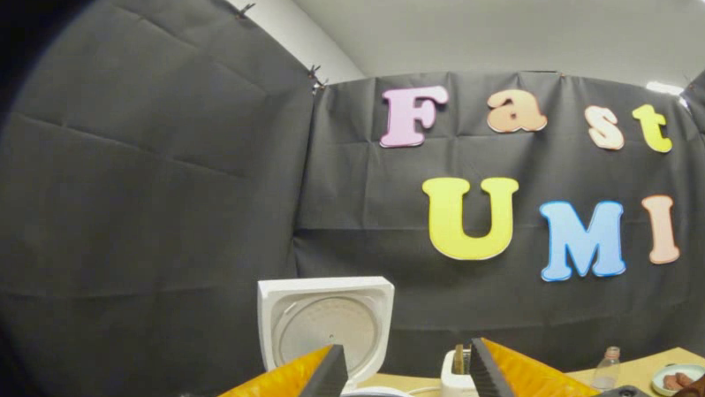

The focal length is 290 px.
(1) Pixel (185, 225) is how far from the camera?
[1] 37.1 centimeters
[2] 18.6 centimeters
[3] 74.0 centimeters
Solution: 3
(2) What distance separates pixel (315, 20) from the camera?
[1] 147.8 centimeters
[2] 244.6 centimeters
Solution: 2
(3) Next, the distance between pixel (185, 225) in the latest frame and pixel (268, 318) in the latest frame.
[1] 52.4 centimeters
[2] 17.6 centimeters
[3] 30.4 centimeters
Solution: 1
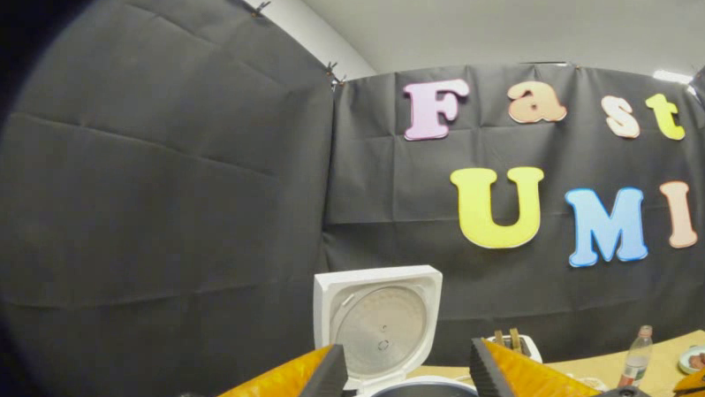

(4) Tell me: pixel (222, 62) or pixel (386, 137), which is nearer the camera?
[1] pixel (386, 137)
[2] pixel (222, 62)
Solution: 2
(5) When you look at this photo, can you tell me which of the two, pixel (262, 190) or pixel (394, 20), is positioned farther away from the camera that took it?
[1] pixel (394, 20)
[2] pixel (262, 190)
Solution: 1
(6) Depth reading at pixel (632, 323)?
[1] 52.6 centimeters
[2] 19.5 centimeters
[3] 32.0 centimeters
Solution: 1
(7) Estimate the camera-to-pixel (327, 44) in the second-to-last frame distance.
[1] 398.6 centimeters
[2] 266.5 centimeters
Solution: 2
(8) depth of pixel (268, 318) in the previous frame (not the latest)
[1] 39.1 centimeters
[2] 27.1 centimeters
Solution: 1
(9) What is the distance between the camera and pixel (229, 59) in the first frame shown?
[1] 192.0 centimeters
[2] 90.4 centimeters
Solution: 2
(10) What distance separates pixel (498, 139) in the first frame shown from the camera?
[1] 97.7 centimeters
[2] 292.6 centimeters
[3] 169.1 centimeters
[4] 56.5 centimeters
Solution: 1
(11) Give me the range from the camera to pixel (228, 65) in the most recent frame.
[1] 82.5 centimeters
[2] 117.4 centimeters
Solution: 1
